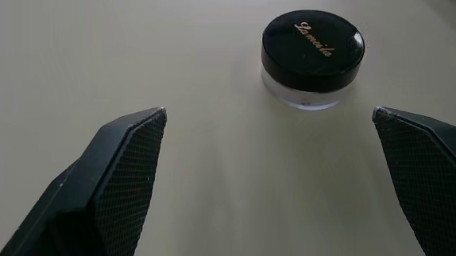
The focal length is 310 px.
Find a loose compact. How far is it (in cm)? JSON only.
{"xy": [311, 58], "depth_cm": 15.4}
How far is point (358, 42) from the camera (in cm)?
16.0
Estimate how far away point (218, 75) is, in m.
0.180
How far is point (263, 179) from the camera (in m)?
0.138
